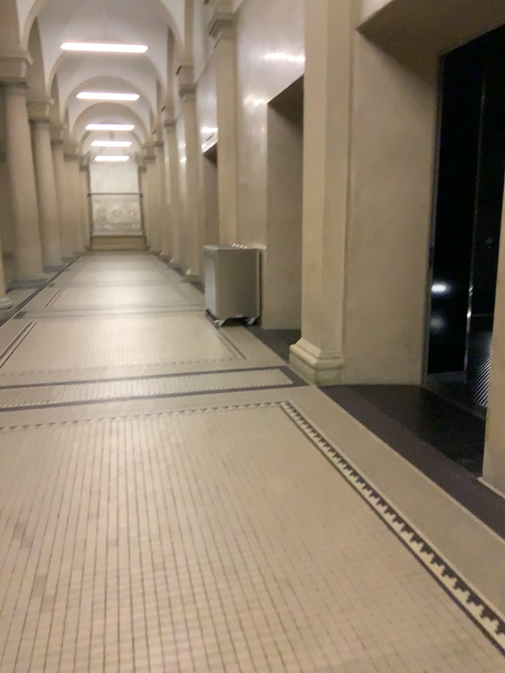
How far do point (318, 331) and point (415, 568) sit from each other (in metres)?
2.67

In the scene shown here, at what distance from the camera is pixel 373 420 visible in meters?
3.79

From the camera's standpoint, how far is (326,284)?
179 inches

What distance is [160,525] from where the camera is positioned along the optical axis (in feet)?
8.14

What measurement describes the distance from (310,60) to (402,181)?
1203 millimetres

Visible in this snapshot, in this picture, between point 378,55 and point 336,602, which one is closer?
point 336,602

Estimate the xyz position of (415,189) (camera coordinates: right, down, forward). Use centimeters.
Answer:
(127, -109, 433)

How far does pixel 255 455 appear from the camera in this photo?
10.6 ft

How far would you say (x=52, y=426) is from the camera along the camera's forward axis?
3766 mm

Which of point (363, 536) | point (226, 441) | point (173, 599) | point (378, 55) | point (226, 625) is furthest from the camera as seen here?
point (378, 55)

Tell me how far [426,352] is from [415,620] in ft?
9.57

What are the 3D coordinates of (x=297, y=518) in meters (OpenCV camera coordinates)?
(0.21, 0.86, 2.54)

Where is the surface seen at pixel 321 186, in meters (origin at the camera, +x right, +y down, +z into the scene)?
(0.55, -1.13, 4.43)

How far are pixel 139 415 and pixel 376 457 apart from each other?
5.52 ft

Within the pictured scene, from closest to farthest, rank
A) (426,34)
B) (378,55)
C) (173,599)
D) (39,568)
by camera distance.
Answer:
(173,599), (39,568), (426,34), (378,55)

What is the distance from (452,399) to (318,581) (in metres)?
2.54

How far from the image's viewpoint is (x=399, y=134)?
424cm

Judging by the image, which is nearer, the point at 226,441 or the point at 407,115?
the point at 226,441

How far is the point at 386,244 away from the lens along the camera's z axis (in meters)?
4.41

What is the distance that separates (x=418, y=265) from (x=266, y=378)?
1.55m

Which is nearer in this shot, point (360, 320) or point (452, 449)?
point (452, 449)

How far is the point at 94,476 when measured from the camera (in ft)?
9.79

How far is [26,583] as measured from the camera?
2092 millimetres
